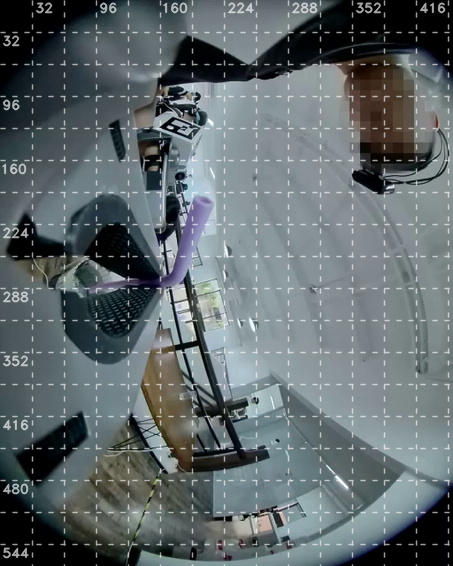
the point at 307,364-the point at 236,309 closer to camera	point at 307,364
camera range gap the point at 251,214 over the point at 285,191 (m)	2.20
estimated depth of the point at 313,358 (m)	2.84
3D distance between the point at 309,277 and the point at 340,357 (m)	2.08
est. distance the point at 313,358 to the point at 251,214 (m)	5.54
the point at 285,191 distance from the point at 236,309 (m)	6.33
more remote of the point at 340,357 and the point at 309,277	point at 309,277
